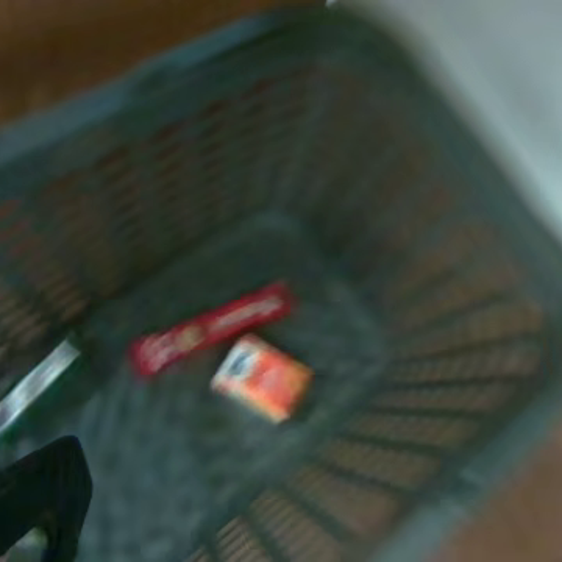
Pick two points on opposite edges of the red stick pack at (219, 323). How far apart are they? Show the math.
Physical size ≈ 16.4 cm
Edge pixels: (132, 363), (288, 292)
Size in the image = √((288 − 132)² + (363 − 292)²) = 171 px
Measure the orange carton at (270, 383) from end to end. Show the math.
Physical size ≈ 7.7 cm
Edge pixels: (226, 358), (298, 399)
Size in the image = √((298 − 226)² + (399 − 358)²) = 83 px
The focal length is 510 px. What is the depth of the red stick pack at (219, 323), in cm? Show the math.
Depth = focal length × physical size ÷ size in the image = 510 × 16.4 ÷ 171 = 48.9 cm
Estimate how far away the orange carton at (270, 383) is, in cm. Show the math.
Depth = focal length × physical size ÷ size in the image = 510 × 7.7 ÷ 83 = 47.3 cm
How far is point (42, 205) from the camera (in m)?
0.302
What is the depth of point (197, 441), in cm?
46.7
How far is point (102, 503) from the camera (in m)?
0.432
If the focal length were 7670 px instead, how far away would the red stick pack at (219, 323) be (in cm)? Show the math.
Depth = focal length × physical size ÷ size in the image = 7670 × 16.4 ÷ 171 = 735.6 cm
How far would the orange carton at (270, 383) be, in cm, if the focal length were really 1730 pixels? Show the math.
Depth = focal length × physical size ÷ size in the image = 1730 × 7.7 ÷ 83 = 160.5 cm
